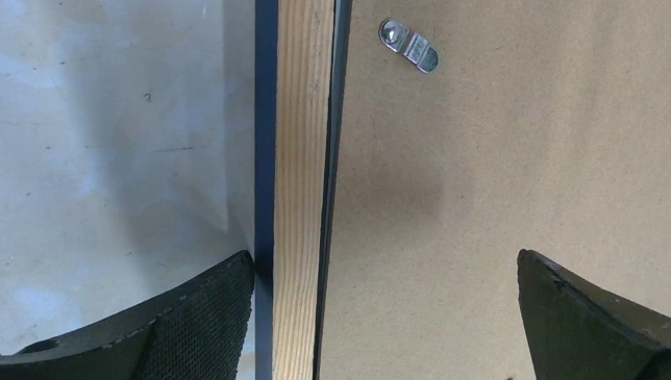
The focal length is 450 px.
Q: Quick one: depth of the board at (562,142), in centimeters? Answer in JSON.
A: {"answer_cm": 19.3}
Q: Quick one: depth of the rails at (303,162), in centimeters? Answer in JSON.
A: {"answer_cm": 14.0}
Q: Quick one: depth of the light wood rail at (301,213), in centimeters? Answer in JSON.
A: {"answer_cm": 14.6}
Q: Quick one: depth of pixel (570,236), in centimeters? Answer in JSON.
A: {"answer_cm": 22.3}
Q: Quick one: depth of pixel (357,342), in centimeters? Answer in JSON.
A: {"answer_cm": 18.0}
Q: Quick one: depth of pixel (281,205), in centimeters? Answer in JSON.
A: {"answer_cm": 14.1}
